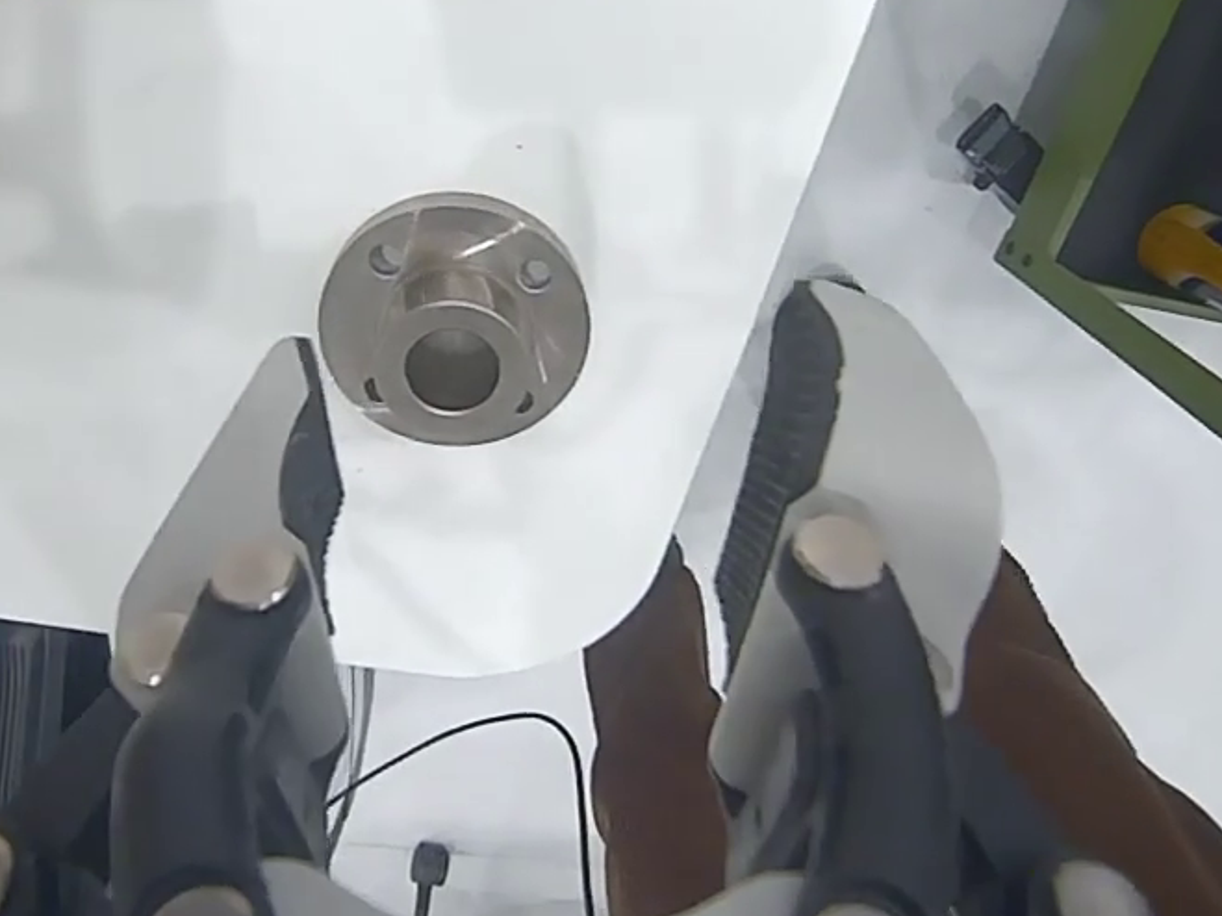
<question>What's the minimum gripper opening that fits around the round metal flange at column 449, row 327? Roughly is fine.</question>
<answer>6 cm</answer>
